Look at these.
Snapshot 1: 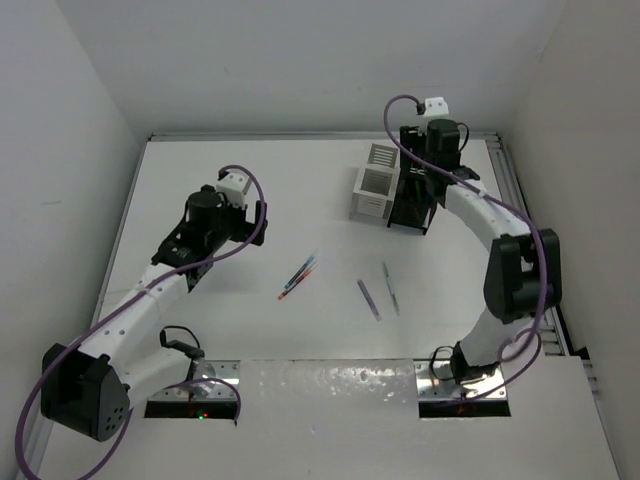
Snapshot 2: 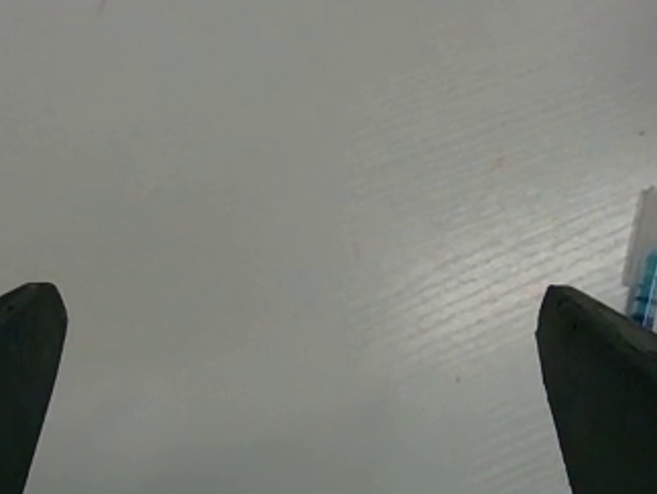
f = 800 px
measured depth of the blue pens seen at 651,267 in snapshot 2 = 32.9 centimeters
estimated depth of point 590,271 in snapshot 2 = 33.0 centimeters
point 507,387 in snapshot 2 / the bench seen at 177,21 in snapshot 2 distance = 21.3 centimeters
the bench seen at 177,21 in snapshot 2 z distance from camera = 35.3 centimeters
